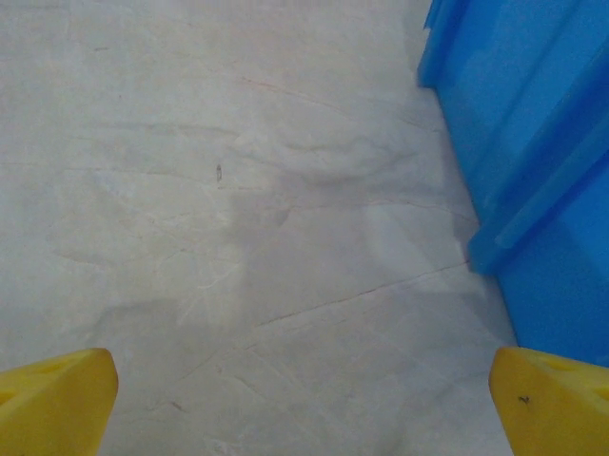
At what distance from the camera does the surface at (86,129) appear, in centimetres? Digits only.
19.8

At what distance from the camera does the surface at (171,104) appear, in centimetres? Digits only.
21.4

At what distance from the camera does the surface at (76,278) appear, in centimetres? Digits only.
15.0

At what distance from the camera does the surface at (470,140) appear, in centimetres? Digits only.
19.0

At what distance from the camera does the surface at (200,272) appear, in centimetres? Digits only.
15.6

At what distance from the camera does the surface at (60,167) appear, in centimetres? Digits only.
18.1

